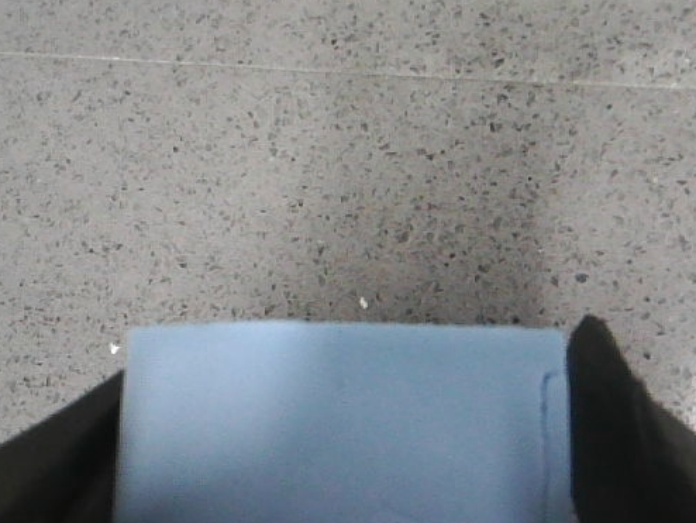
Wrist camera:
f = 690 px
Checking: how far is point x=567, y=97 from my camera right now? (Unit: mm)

about 215 mm

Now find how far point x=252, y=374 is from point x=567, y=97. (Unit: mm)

about 162 mm

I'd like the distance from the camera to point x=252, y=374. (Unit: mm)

about 92 mm

